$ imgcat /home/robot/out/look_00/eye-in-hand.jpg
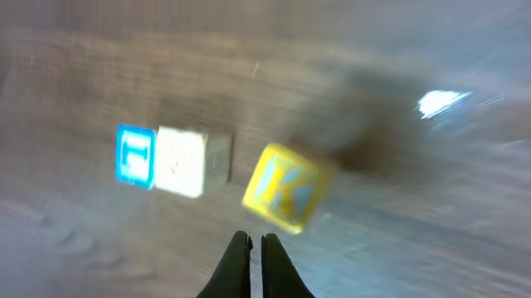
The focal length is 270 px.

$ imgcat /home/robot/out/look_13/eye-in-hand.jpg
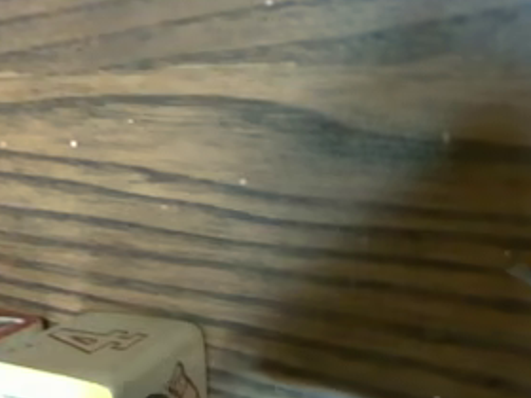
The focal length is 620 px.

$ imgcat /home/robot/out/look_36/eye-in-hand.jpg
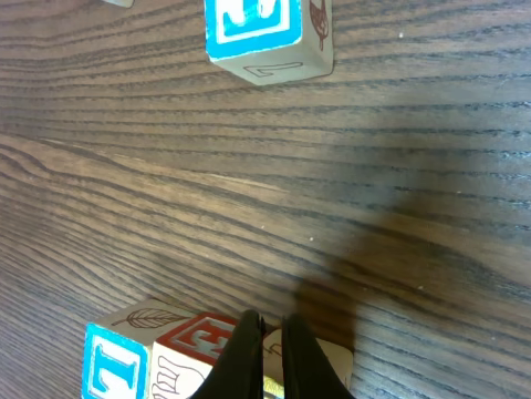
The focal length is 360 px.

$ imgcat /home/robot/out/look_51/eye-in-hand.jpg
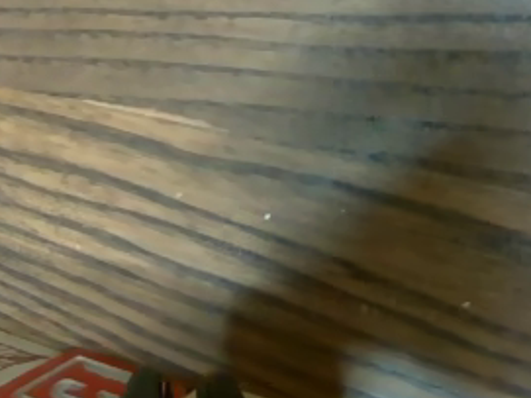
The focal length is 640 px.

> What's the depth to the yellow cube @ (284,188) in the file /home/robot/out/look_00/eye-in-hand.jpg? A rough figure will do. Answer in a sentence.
The distance between the camera and the yellow cube @ (284,188) in the file /home/robot/out/look_00/eye-in-hand.jpg comes out to 110 mm.
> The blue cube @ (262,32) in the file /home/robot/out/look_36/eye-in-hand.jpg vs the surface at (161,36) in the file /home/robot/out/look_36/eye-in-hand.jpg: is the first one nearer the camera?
yep
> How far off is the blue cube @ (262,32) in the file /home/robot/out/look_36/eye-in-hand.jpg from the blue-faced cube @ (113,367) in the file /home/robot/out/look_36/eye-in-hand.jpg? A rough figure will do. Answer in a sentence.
As the crow flies, the blue-faced cube @ (113,367) in the file /home/robot/out/look_36/eye-in-hand.jpg to the blue cube @ (262,32) in the file /home/robot/out/look_36/eye-in-hand.jpg is 117 mm.
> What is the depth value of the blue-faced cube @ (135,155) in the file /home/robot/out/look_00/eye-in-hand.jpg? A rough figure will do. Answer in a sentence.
As far as I can tell, the blue-faced cube @ (135,155) in the file /home/robot/out/look_00/eye-in-hand.jpg is 147 mm from the camera.
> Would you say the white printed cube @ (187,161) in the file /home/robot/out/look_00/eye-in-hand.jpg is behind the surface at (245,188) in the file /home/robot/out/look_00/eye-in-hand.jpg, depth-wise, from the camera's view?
nope
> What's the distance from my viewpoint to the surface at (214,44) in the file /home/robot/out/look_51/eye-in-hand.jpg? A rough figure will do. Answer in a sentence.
From where the picture was taken, the surface at (214,44) in the file /home/robot/out/look_51/eye-in-hand.jpg is about 122 mm away.
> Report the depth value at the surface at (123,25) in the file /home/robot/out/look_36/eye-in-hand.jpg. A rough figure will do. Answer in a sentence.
Along the camera's viewing axis, the surface at (123,25) in the file /home/robot/out/look_36/eye-in-hand.jpg is 158 mm out.
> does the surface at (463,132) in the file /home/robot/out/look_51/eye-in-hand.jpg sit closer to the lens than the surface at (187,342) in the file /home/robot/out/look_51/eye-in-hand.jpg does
yep
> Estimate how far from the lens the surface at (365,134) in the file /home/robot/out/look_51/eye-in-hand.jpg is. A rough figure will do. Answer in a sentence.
From the lens, the surface at (365,134) in the file /home/robot/out/look_51/eye-in-hand.jpg is about 114 mm away.
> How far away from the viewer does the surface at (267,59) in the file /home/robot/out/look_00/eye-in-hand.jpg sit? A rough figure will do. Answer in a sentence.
The depth of the surface at (267,59) in the file /home/robot/out/look_00/eye-in-hand.jpg is 143 mm.
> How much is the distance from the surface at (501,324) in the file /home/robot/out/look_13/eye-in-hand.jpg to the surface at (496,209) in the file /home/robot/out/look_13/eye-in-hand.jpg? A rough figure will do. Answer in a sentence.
A straight line from the surface at (501,324) in the file /home/robot/out/look_13/eye-in-hand.jpg to the surface at (496,209) in the file /home/robot/out/look_13/eye-in-hand.jpg would be 18 mm long.
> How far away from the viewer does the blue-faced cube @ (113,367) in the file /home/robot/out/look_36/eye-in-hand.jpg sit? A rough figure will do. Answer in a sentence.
Seen from the camera, the blue-faced cube @ (113,367) in the file /home/robot/out/look_36/eye-in-hand.jpg lies at a depth of 124 mm.
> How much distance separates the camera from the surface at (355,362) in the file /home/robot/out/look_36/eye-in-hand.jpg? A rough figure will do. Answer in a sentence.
The surface at (355,362) in the file /home/robot/out/look_36/eye-in-hand.jpg sits 117 mm from the camera.
